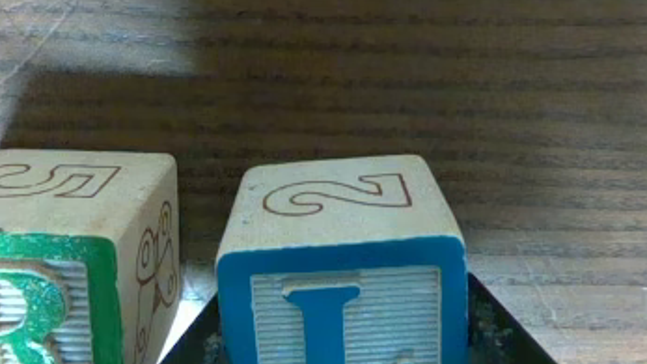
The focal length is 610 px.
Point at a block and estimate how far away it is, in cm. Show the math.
Position in the image: (344, 247)
Edges: (223, 310), (466, 297)
Size in the image = √((466 − 223)² + (310 − 297)²) = 243 px
Physical size ≈ 3.1 cm
Distance from the camera = focal length × physical size ÷ size in the image = 610 × 3.1 ÷ 243 = 7.8 cm
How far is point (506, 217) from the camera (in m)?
0.103
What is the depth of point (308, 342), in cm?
7.7
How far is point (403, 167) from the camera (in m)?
0.095
